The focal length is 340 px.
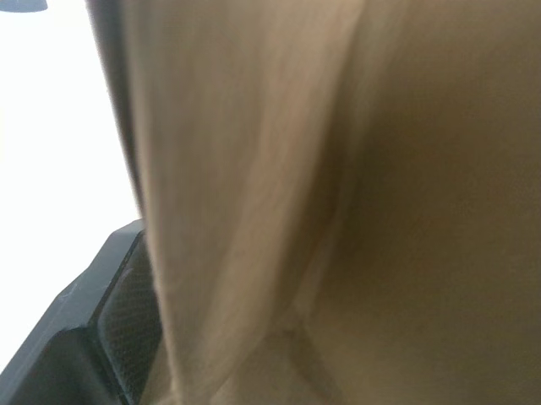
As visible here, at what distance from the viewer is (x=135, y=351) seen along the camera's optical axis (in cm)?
6.3

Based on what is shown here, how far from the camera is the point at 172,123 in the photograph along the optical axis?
0.071 meters

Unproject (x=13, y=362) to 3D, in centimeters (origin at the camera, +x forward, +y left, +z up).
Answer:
(5.1, 4.0, -2.5)

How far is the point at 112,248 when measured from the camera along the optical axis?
0.215 feet

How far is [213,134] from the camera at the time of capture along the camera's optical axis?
0.229 feet

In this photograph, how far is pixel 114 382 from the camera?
0.197ft

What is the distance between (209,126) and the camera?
0.070 m

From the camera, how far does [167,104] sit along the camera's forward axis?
71 millimetres

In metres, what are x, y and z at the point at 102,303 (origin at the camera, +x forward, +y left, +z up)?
(0.058, 0.029, -0.018)

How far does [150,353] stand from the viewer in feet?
0.219

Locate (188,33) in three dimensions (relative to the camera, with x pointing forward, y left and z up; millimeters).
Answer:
(72, 18, 37)

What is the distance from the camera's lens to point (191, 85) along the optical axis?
0.071 metres
